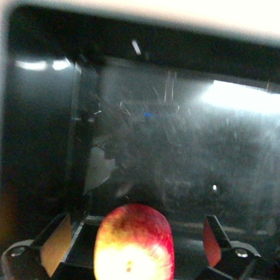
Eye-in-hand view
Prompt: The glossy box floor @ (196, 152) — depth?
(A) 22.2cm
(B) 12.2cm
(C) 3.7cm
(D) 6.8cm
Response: A

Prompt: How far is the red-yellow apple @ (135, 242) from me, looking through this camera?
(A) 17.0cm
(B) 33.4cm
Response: A

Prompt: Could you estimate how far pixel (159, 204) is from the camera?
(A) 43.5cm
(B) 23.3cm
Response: B

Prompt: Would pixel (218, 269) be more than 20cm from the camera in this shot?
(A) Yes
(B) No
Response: B

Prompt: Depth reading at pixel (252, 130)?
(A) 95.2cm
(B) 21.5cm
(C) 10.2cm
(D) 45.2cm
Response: B

